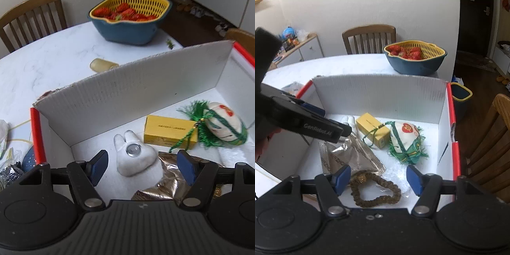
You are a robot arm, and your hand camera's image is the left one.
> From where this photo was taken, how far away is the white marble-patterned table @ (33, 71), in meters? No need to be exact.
0.33 m.
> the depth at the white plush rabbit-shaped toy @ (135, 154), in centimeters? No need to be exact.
21 cm.
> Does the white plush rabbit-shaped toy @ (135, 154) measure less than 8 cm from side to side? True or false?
True
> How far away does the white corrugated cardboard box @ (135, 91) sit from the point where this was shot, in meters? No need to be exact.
Roughly 0.21 m.
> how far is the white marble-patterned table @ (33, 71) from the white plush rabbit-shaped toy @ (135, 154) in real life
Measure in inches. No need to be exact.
That's roughly 13 in.
